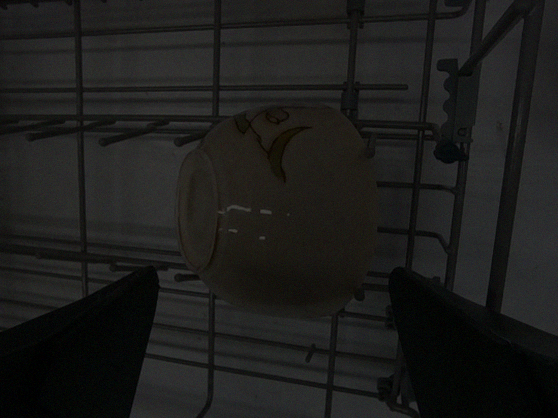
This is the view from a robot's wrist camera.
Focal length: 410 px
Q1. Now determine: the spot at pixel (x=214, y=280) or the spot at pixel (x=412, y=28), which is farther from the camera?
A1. the spot at pixel (x=412, y=28)

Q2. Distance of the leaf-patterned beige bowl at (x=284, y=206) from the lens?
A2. approximately 169 millimeters

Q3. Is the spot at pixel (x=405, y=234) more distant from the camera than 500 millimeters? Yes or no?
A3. no

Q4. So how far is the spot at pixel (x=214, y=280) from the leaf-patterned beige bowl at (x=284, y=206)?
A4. approximately 49 millimeters

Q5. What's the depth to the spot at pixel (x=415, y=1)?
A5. approximately 273 millimeters

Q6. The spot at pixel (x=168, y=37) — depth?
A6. approximately 318 millimeters

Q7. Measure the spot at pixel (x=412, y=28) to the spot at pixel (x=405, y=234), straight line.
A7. approximately 139 millimeters

